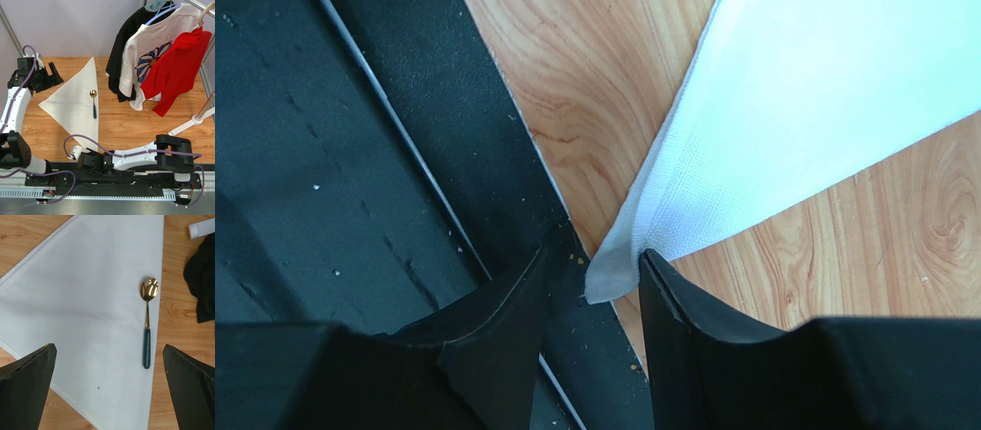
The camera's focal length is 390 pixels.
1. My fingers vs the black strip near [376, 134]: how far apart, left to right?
left by 6.6 cm
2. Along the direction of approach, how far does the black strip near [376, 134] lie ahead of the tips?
approx. 1.2 cm
